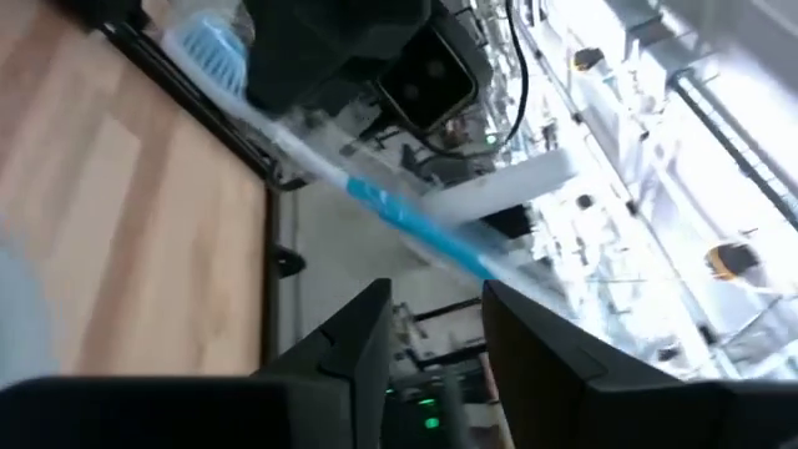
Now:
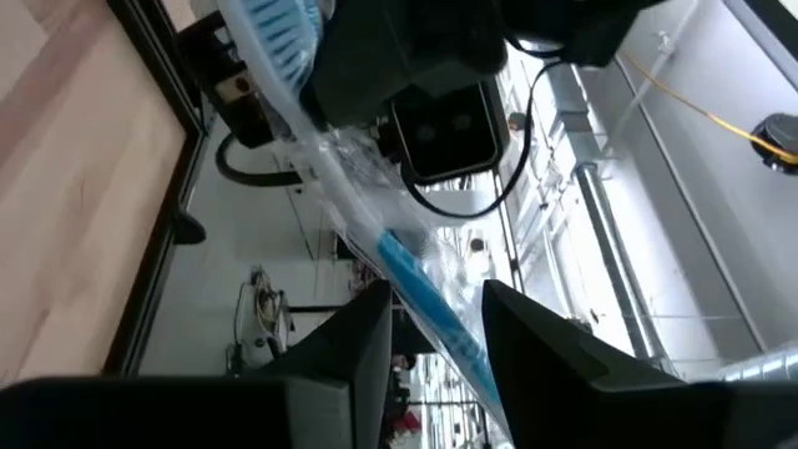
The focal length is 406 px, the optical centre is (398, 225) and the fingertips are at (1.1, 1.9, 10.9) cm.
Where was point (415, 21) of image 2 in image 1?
[335, 3]
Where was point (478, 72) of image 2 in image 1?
[406, 25]
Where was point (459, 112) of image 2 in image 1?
[428, 62]
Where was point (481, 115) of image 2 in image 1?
[448, 55]
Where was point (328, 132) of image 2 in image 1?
[279, 119]
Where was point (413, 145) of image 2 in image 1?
[406, 106]
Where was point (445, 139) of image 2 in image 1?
[427, 89]
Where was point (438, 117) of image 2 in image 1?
[413, 74]
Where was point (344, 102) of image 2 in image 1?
[286, 91]
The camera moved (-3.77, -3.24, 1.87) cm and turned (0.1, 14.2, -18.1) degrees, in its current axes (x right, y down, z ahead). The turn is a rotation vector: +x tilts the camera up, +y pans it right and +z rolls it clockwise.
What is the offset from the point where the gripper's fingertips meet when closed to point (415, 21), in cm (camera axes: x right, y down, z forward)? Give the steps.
Match in image 1: (335, 3)
Lens distortion: small
Corrected for the turn = (335, 3) rotated by (-0.1, -14.2, 18.1) degrees = (306, -32)
Parallax in x = 306 - 415 = -109 px
Pixels from centre = 306 - 398 = -92 px
Depth = (focal length * move right - pixels from centre * move ahead) / parallax = (406 * (-3.77) - (-92) * 1.87) / (-109) = (-1530.62 - (-172.04)) / (-109) = -1358.58 / (-109) = 12.5 cm
Right of the camera = (x - centre x) * depth / focal length = (415 - 398) * 12.5 / 406 = 0.5 cm
Down from the camera = (y - centre y) * depth / focal length = (21 - 225) * 12.5 / 406 = -6.3 cm
Offset = (right, down, depth) - fingertips = (0.5, -6.3, 12.5) - (1.1, 1.9, 10.9) = (-0.6, -8.2, 1.6) cm
Is that point where the fingertips would close? no
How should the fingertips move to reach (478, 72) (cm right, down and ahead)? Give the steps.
Match in image 1: (406, 25)
Lens distortion: small
Corrected for the turn = (406, 25) rotated by (-0.1, -14.2, 18.1) degrees = (369, 21)
Parallax in x = 369 - 478 = -109 px
Pixels from centre = 369 - 398 = -29 px
Depth = (focal length * move right - pixels from centre * move ahead) / parallax = (406 * (-3.77) - (-29) * 1.87) / (-109) = (-1530.62 - (-54.23)) / (-109) = -1476.39 / (-109) = 13.5 cm
Right of the camera = (x - centre x) * depth / focal length = (478 - 398) * 13.5 / 406 = 2.7 cm
Down from the camera = (y - centre y) * depth / focal length = (72 - 225) * 13.5 / 406 = -5.1 cm
Offset = (right, down, depth) - fingertips = (2.7, -5.1, 13.5) - (1.1, 1.9, 10.9) = (1.6, -7.0, 2.6) cm
Is that point where the fingertips would close? no
